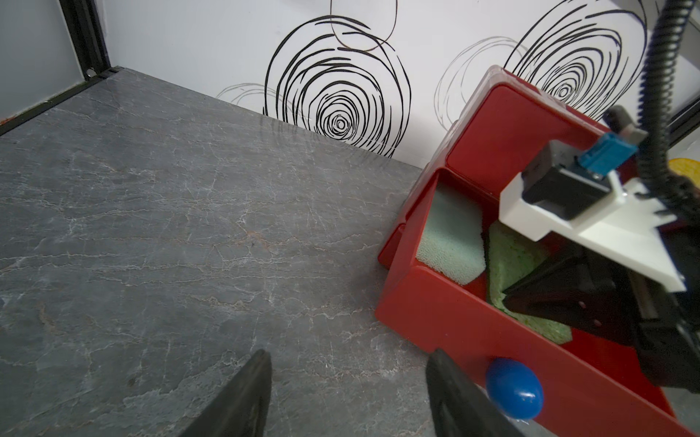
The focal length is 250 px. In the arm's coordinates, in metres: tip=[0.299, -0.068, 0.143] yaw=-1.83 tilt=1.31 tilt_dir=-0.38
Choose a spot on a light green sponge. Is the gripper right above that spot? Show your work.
Light green sponge: at (450, 248)
Spot straight below the gripper: (275, 427)
Error right in the image ≈ 0.116 m
Error up in the image ≈ 0.115 m
Image right, in the arm's axes = (cos(yaw), sin(yaw)) = (cos(-1.83), sin(-1.83)) = (-0.256, -0.967)
Image up, in the arm's axes = (-sin(yaw), cos(yaw)) = (0.967, -0.256)
Move = error right · image right + error up · image up = 0.116 · (-0.256, -0.967) + 0.115 · (0.967, -0.256) = (0.082, -0.142) m
Target = tip + move = (0.299, -0.068) + (0.082, -0.142) = (0.381, -0.210) m
Length of the move = √(0.082² + (-0.142)²) = 0.164 m
Lined up (within 0.02 m)? 0.164 ≥ 0.02, so no
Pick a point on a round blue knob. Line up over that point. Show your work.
Round blue knob: at (514, 387)
Spot straight below the gripper: (275, 427)
Error right in the image ≈ 0.106 m
Error up in the image ≈ 0.004 m
Image right, in the arm's axes = (cos(yaw), sin(yaw)) = (cos(-1.83), sin(-1.83)) = (-0.256, -0.967)
Image up, in the arm's axes = (-sin(yaw), cos(yaw)) = (0.967, -0.256)
Move = error right · image right + error up · image up = 0.106 · (-0.256, -0.967) + 0.004 · (0.967, -0.256) = (-0.023, -0.104) m
Target = tip + move = (0.299, -0.068) + (-0.023, -0.104) = (0.276, -0.172) m
Length of the move = √((-0.023)² + (-0.104)²) = 0.107 m
Lined up before the move (within 0.02 m)? 0.107 ≥ 0.02, so no
